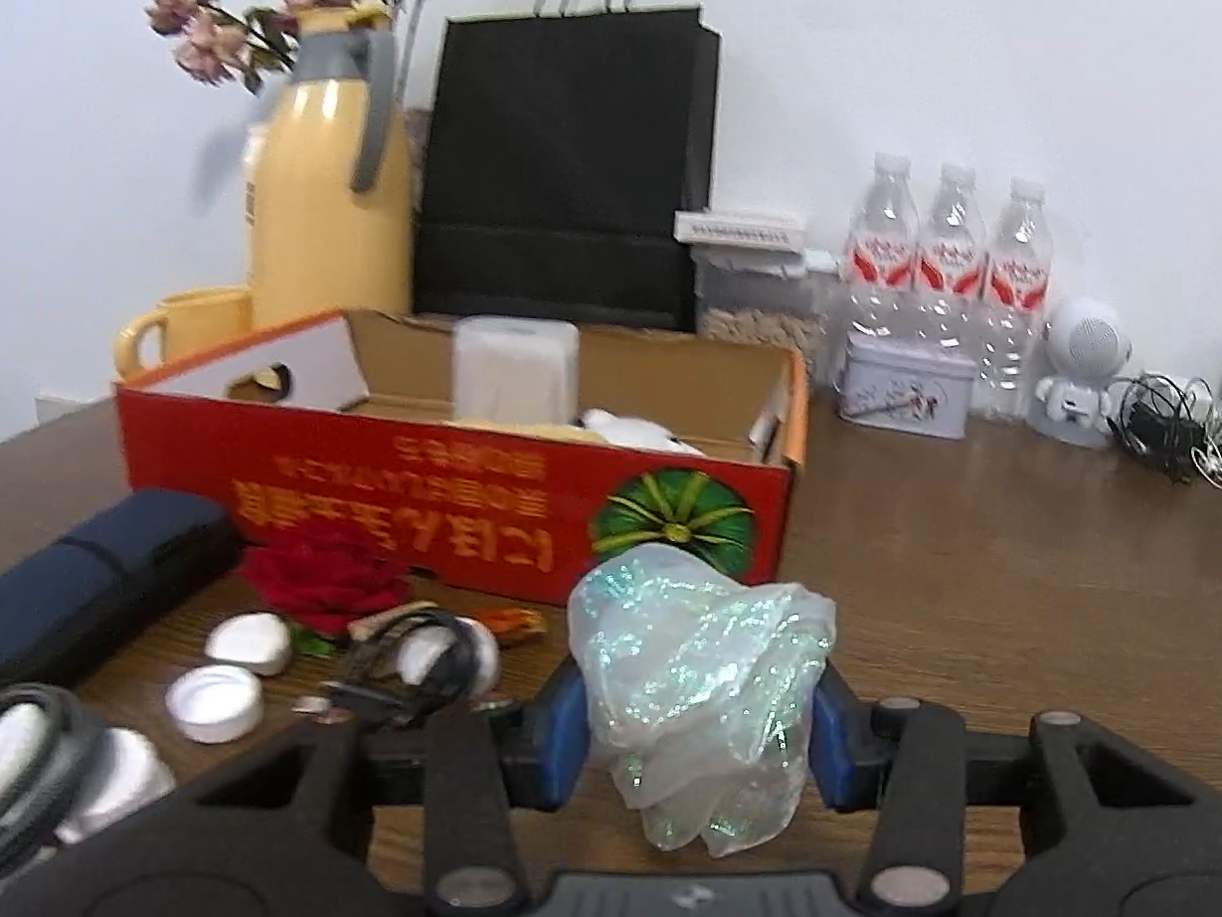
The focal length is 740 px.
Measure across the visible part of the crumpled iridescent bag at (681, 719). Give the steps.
Actual span ≈ 5.4 cm
Edges: (655, 846), (713, 569)
Span in pixels = √((713 - 655)² + (846 - 569)²) = 283 px
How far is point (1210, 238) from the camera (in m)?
0.569
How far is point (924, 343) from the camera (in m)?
0.603
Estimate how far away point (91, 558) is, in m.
0.214
